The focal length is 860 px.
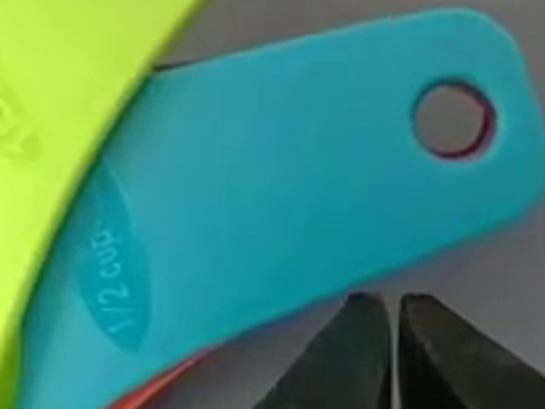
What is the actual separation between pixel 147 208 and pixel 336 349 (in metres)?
0.02

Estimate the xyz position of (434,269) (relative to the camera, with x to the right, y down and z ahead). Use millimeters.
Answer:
(26, 10, 138)

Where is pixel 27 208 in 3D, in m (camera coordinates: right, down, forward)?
(-0.024, 0.000, 0.086)

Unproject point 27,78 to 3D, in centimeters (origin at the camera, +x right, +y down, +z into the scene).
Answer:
(-2.5, -1.3, 8.8)

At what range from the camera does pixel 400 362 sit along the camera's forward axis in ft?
0.30

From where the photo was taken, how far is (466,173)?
94mm

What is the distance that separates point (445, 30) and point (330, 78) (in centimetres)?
1.5

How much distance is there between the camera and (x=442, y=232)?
0.299 feet

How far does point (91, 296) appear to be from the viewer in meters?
0.09

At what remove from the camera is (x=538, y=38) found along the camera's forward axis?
13.3 centimetres

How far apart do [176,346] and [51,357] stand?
0.01 meters

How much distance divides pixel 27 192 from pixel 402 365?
4.3 cm

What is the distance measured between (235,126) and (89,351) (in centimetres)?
2.7

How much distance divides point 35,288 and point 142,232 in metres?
0.01

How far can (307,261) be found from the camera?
0.09 meters

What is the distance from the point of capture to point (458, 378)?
0.261ft

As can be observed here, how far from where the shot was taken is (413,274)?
0.14 metres

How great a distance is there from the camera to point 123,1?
8.9 cm
